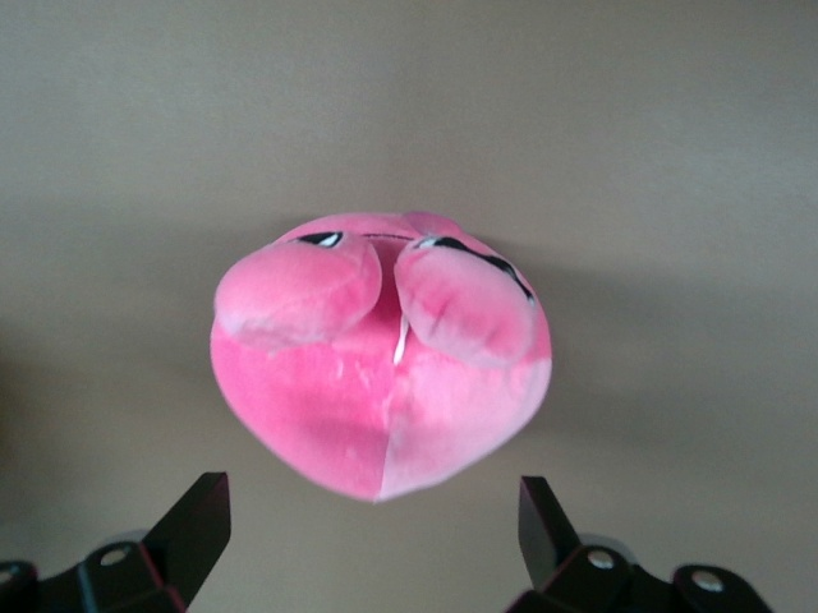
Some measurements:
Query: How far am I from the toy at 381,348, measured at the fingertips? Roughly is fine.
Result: ~0.05 meters.
